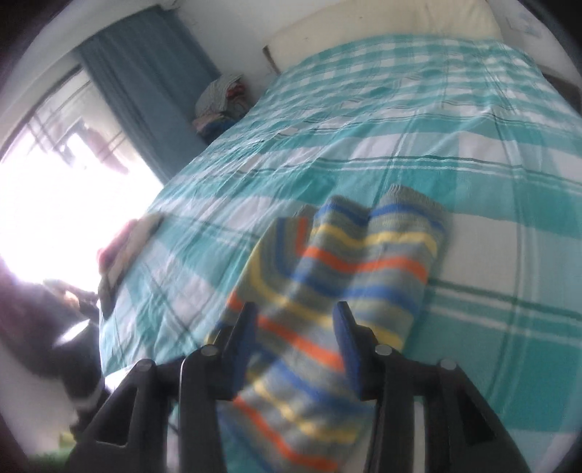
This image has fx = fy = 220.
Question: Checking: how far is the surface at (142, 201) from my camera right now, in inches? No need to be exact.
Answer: 92 in

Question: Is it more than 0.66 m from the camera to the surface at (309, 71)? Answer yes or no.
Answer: yes

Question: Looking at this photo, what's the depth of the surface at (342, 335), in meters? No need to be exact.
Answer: 0.10 m

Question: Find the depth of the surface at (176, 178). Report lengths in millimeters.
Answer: 1055 mm

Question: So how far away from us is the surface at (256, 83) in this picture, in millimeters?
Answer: 1728 mm

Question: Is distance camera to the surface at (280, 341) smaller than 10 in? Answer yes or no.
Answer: yes

